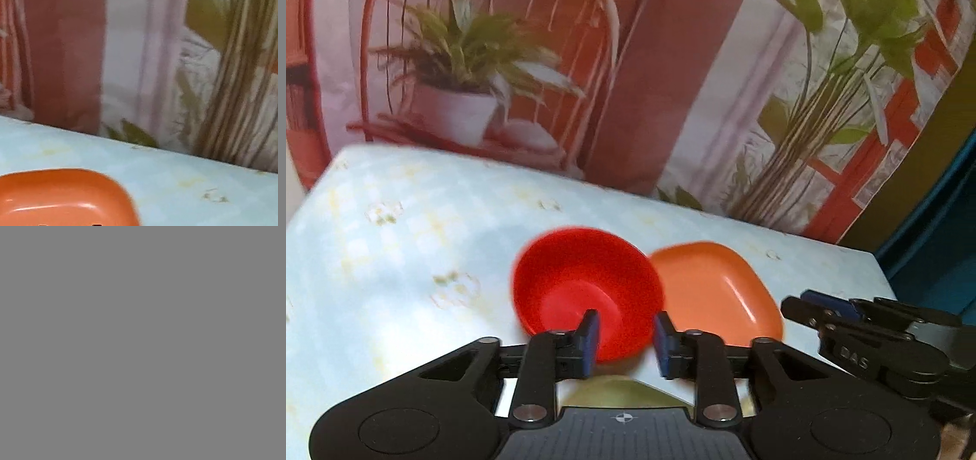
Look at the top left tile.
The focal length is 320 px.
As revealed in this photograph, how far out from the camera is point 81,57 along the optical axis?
425 millimetres

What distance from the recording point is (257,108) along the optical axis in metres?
0.397

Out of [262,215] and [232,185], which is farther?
[232,185]

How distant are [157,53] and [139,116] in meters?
0.100

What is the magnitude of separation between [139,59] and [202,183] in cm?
17.1

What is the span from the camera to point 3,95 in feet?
1.590

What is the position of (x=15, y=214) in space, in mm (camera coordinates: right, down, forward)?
(-110, 91, 263)

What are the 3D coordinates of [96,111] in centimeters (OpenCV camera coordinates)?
(-6.3, -0.3, 46.7)

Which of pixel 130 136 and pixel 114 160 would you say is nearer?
pixel 114 160

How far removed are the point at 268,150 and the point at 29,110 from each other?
1.209 feet

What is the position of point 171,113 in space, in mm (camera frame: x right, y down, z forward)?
(45, -1, 438)

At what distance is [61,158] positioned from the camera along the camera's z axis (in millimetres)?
354

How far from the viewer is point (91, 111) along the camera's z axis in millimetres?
470

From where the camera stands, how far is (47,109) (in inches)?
19.21

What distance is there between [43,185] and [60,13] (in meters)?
0.228

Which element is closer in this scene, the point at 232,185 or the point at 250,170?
the point at 232,185

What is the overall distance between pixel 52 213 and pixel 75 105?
22.5 centimetres

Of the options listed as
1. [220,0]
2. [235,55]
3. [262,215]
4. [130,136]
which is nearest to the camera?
[262,215]

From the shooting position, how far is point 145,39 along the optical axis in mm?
392

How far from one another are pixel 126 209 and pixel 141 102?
0.200 m

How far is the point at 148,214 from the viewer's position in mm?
301

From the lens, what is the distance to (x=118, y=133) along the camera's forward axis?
477 millimetres

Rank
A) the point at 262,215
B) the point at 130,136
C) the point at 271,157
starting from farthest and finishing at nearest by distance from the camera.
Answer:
the point at 130,136 → the point at 271,157 → the point at 262,215
